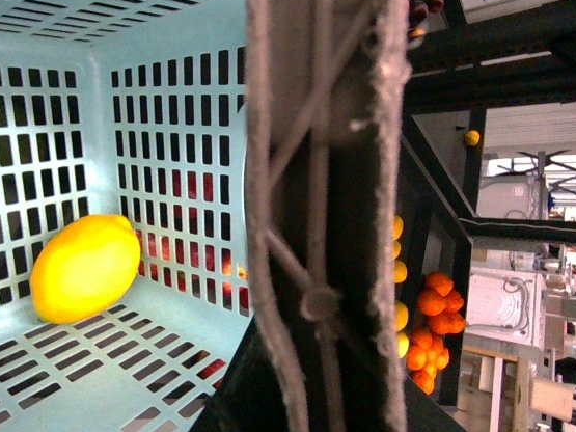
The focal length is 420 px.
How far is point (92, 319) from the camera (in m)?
0.312
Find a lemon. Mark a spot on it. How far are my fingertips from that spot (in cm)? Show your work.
Where the fingertips would meet: pixel (297, 280), depth ~ 10.2 cm
Lemon: pixel (84, 267), depth ~ 29.3 cm
Ahead = object depth - fingertip depth = 29.3 - 10.2 = 19.1 cm
Right of the fingertips ~ -13.2 cm
Down from the fingertips ~ 2.6 cm
Total distance = sqrt(ahead**2 + right**2 + down**2) = sqrt(19.1**2 + (-13.2)**2 + 2.6**2) = 23.4 cm
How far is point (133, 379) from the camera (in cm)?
25.5
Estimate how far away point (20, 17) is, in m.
0.220
